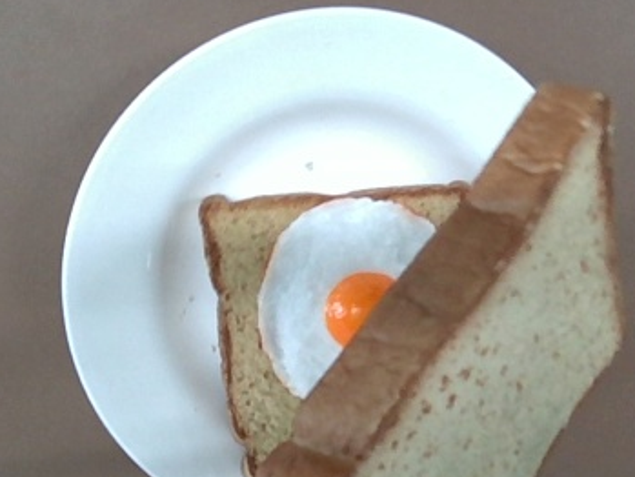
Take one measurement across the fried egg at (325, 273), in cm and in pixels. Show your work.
Real size ~ 8.0 cm
Edges: (265, 351), (382, 200)
Size in the image = sqrt((382 - 265)**2 + (351 - 200)**2) = 191 px
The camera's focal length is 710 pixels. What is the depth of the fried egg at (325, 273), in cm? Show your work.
Depth = focal length * real size / size in the image = 710 * 8.0 / 191 = 29.7 cm
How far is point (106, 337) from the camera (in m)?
0.284
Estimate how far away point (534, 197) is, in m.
0.167
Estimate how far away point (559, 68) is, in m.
0.319
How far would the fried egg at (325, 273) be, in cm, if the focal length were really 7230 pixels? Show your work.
Depth = focal length * real size / size in the image = 7230 * 8.0 / 191 = 302.8 cm
